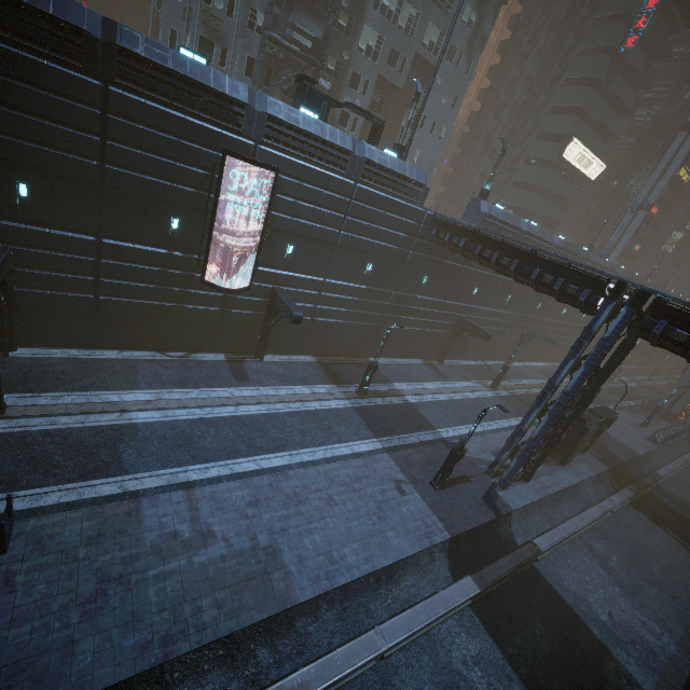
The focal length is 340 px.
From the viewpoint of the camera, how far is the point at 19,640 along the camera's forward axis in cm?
812

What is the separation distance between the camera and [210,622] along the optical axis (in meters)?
9.62

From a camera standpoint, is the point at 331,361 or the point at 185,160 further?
the point at 331,361

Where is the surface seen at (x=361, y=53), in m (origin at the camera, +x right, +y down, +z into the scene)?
(1.43, -24.88, 29.44)

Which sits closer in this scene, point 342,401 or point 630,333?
point 630,333

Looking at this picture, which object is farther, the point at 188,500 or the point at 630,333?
the point at 630,333

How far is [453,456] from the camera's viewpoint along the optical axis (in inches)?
651

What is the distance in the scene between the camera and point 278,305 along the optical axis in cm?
2003

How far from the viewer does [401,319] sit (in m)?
27.9

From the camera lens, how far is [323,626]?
36.6ft

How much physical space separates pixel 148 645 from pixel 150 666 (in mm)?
470

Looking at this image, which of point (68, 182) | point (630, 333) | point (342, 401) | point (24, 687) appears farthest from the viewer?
point (342, 401)

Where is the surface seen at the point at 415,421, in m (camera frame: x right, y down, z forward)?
(4.59, 4.94, 22.41)

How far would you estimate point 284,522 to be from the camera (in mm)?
13031

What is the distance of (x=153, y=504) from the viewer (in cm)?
1198

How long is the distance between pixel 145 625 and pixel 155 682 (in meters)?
1.26

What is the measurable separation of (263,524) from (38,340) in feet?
46.5

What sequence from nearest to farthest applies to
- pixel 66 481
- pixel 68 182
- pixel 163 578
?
pixel 163 578 < pixel 66 481 < pixel 68 182

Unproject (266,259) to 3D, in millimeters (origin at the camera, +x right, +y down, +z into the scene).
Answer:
(-4538, -4977, 20031)

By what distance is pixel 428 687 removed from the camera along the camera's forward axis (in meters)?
10.9

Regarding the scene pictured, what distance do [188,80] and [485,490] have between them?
2406 centimetres

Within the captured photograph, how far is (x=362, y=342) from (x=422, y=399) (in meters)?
6.34

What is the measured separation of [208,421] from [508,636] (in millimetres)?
15103
